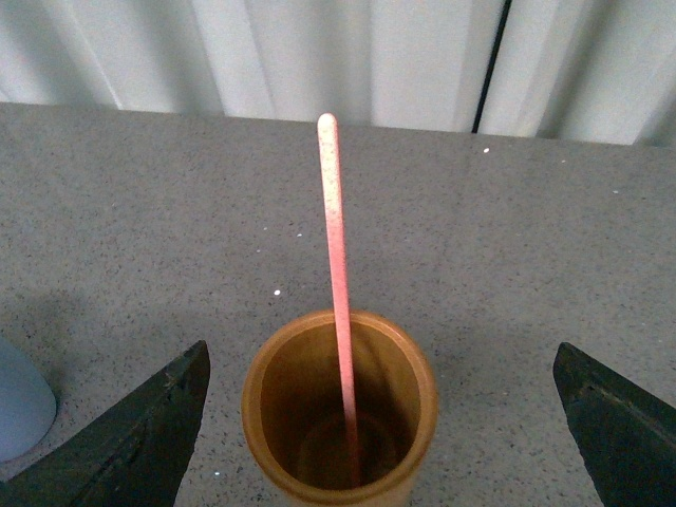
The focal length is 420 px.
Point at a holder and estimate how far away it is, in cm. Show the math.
Position in the image: (256, 417)
Edges: (241, 408), (437, 408)
Size in pixels = 437 - 241 = 196 px
Physical size ≈ 7.9 cm
Distance from the camera = focal length * physical size / size in pixels = 420 * 7.9 / 196 = 16.9 cm
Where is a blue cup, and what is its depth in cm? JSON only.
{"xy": [19, 401], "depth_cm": 25.8}
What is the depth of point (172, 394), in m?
0.081
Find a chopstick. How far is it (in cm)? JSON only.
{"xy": [336, 265], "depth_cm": 17.3}
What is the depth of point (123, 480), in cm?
6.8
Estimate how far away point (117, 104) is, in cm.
56.5
